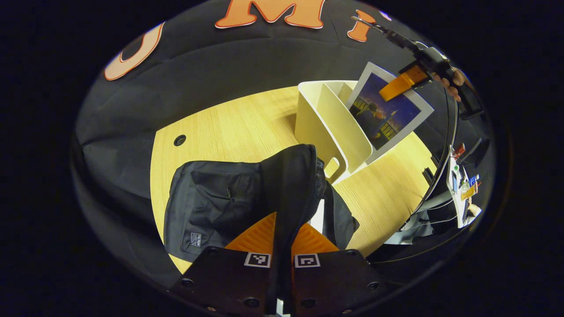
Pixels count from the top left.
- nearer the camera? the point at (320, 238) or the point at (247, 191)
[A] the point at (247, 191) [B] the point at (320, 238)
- B
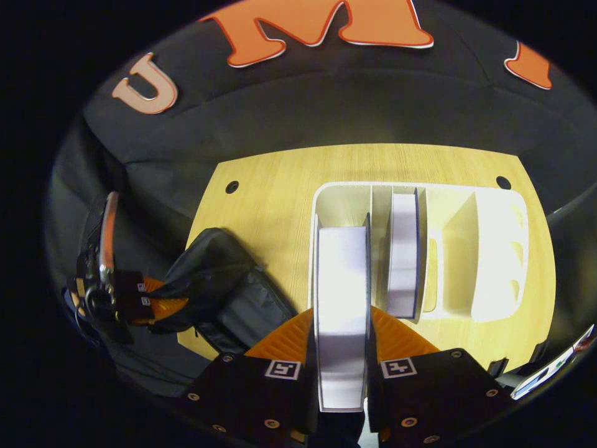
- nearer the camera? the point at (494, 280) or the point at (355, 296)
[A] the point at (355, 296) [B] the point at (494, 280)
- A
